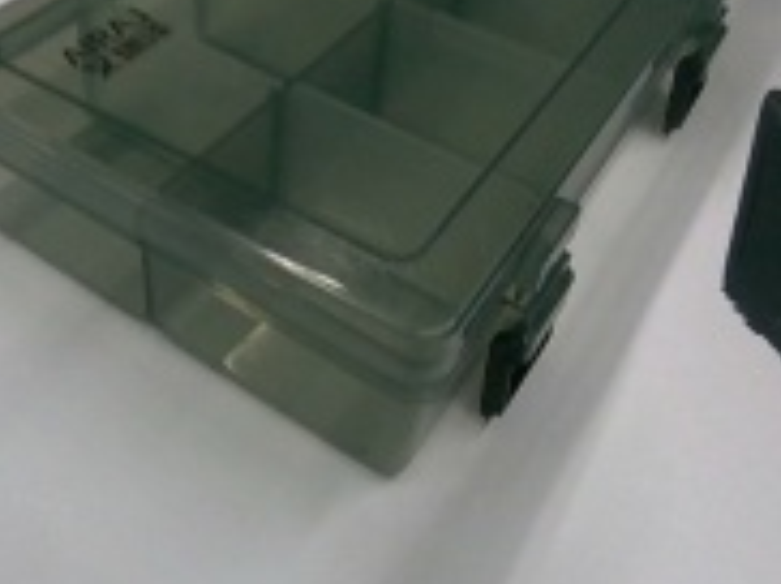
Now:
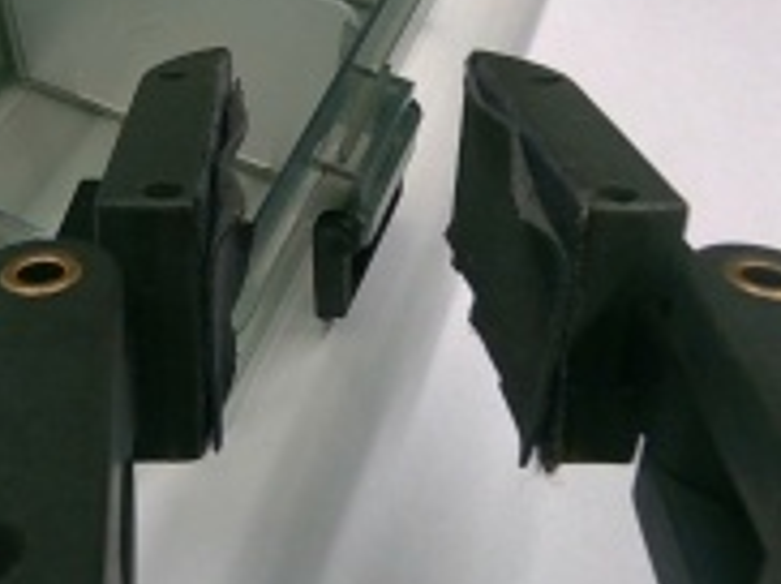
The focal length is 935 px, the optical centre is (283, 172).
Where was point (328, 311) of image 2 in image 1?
[489, 407]
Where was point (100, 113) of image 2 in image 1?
[330, 245]
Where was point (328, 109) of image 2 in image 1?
[514, 257]
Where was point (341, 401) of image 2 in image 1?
[489, 476]
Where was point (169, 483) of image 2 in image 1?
[361, 507]
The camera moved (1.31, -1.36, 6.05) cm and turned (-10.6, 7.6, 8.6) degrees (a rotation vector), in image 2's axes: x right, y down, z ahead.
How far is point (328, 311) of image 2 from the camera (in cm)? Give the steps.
Same point in image 1: (489, 407)
Lens distortion: small
With the camera's turn undone = (489, 407) rotated by (10.6, -7.6, -8.6) degrees = (377, 204)
Shift in y = 204 − 311 = -107 px
Pixels from centre = 204 − 172 = 32 px
Depth = (focal length × move down − pixels from centre × move ahead) ÷ shift = (935 × (-1.36) − 32 × 6.05) ÷ (-107) = (-1271.6 − 193.6) ÷ (-107) = -1465.2 ÷ (-107) = 13.7 cm
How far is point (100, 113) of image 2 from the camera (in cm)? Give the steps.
Same point in image 1: (330, 245)
Lens distortion: small
With the camera's turn undone = (330, 245) rotated by (10.6, -7.6, -8.6) degrees = (203, 73)
Shift in x = 203 − 100 = 103 px
Pixels from centre = 203 − 283 = -80 px
Depth = (focal length × move right − pixels from centre × move ahead) ÷ shift = (935 × 1.31 − (-80) × 6.05) ÷ 103 = (1224.85 − (-484)) ÷ 103 = 1708.85 ÷ 103 = 16.6 cm
